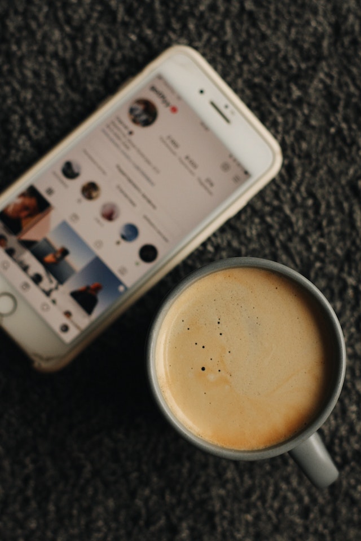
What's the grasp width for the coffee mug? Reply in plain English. I'd estimate 8.5 cm.
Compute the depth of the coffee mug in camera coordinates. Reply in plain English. Looks like 33.3 cm.
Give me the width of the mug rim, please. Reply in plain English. 8.4 cm, roughly.
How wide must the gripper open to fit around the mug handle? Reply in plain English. The mug handle: about 1.4 cm.
